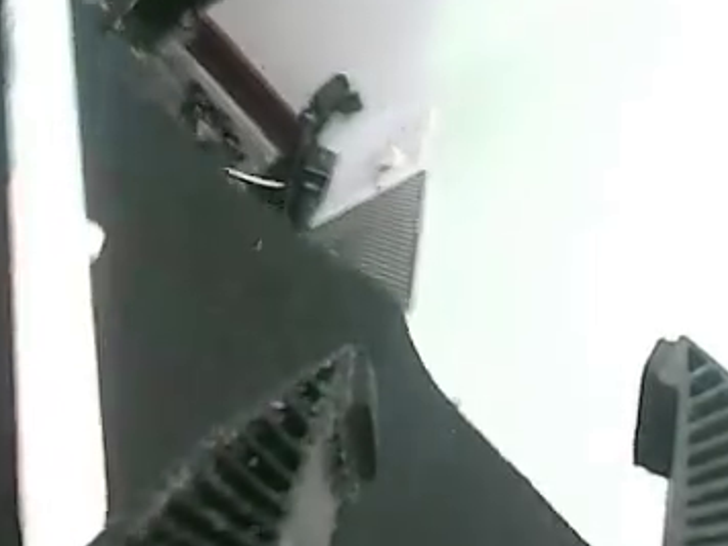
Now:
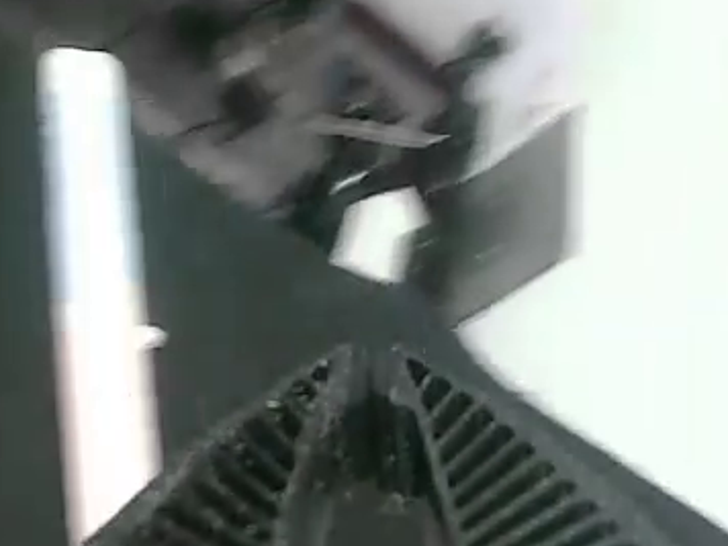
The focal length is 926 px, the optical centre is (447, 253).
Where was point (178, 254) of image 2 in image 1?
[129, 167]
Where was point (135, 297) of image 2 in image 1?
[80, 202]
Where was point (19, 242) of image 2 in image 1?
out of view
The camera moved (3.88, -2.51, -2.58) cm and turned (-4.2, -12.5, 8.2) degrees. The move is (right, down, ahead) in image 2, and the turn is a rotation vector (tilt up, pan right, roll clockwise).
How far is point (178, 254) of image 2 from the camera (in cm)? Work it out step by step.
Match in image 1: (129, 167)
Lens distortion: small
Without the rotation = (129, 167) rotated by (4.2, 12.5, -8.2) degrees = (327, 134)
Disparity in x = 327 - 178 = 149 px
Pixels from centre = 327 - 447 = -120 px
Depth = (focal length * move right - pixels from centre * move ahead) / disparity = (926 * 3.88 - (-120) * (-2.58)) / 149 = (3592.88 - 309.6) / 149 = 3283.28 / 149 = 22.0 cm
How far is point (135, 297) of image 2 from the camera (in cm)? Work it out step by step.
Match in image 1: (80, 202)
Lens distortion: small
Without the rotation = (80, 202) rotated by (4.2, 12.5, -8.2) degrees = (289, 175)
Disparity in x = 289 - 135 = 154 px
Pixels from centre = 289 - 447 = -158 px
Depth = (focal length * move right - pixels from centre * move ahead) / disparity = (926 * 3.88 - (-158) * (-2.58)) / 154 = (3592.88 - 407.64) / 154 = 3185.24 / 154 = 20.7 cm
